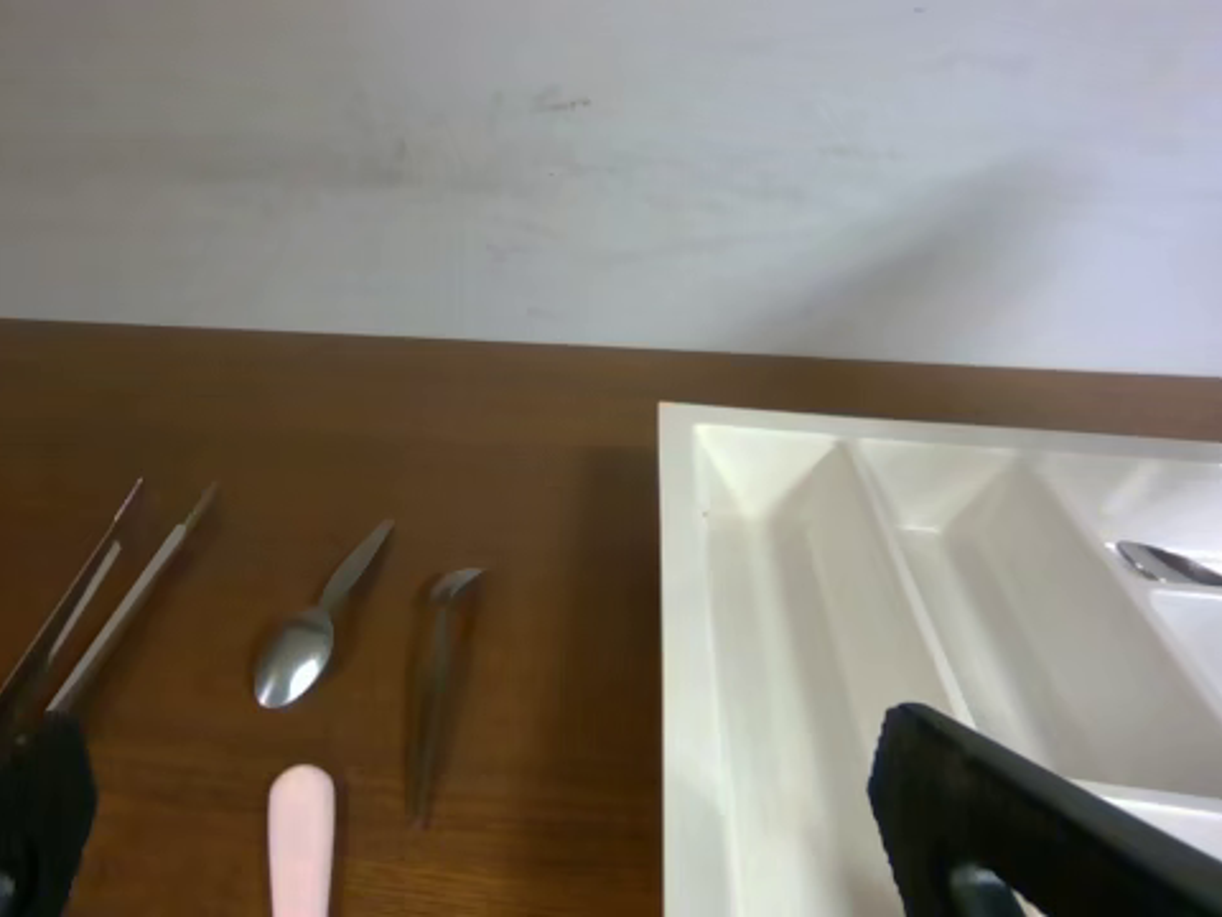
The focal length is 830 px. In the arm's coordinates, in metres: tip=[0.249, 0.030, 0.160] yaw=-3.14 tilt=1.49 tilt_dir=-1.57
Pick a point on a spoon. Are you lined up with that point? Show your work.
Spoon: pixel (296, 653)
Spot straight below the gripper: below the image
Gap right in the image: about -0.077 m
Gap up in the image: about 0.183 m
Image right, in the arm's axes = (cos(yaw), sin(yaw)) = (cos(-3.14), sin(-3.14)) = (-1.000, -0.002)
Image up, in the arm's axes = (-sin(yaw), cos(yaw)) = (0.002, -1.000)
Move = gap right * image right + gap up * image up = -0.077 * (-1.000, -0.002) + 0.183 * (0.002, -1.000) = (0.077, -0.183) m
New position = tip + move = (0.249, 0.030) + (0.077, -0.183) = (0.326, -0.153) m
Length of the move = sqrt(0.077^2 + (-0.183)^2) = 0.199 m
Lined up (within 0.02 m)? 0.199 >= 0.02, so no
